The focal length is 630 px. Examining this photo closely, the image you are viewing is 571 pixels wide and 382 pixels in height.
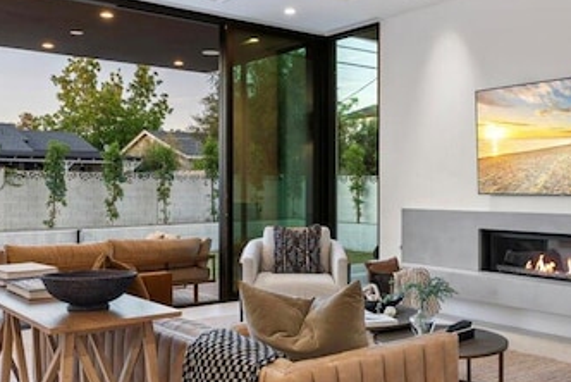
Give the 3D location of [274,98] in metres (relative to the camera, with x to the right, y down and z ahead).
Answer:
(-0.11, -0.99, 6.84)

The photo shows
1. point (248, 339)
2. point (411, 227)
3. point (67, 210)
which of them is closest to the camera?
point (248, 339)

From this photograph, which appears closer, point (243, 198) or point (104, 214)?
point (243, 198)

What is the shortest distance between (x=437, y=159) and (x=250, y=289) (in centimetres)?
397

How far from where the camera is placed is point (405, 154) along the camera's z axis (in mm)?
6166

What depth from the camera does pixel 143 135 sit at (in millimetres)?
9143

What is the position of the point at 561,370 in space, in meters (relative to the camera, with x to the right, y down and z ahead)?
(1.79, 1.17, 4.04)

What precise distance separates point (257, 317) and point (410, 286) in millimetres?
1487

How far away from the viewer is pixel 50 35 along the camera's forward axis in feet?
23.4

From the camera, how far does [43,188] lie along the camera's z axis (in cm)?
860

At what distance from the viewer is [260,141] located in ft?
22.1

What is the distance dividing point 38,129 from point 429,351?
7.80 m

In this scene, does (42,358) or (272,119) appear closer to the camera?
(42,358)

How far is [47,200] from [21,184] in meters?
0.37

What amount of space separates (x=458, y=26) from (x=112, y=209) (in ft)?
17.8

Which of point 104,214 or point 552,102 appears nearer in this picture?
point 552,102

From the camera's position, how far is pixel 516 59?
5.18m

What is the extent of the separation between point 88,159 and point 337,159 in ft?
12.5

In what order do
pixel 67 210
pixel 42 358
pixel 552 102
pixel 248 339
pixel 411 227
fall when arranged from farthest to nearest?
1. pixel 67 210
2. pixel 411 227
3. pixel 552 102
4. pixel 42 358
5. pixel 248 339

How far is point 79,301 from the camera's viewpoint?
86.7 inches

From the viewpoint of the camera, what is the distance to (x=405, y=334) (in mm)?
3645

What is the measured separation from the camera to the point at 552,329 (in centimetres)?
499

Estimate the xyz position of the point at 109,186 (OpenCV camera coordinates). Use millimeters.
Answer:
(-2444, -63, 8985)
